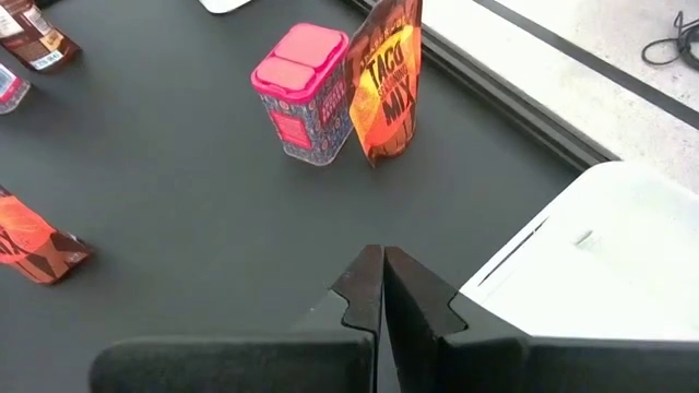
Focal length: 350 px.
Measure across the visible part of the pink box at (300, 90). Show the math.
Real size ≈ 9.9 cm
Opposite edges: (298, 24), (304, 159)
Size in the image = √((304 − 298)² + (159 − 24)²) = 135 px
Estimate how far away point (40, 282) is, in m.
0.26
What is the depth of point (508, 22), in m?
1.58
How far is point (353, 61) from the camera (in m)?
0.20
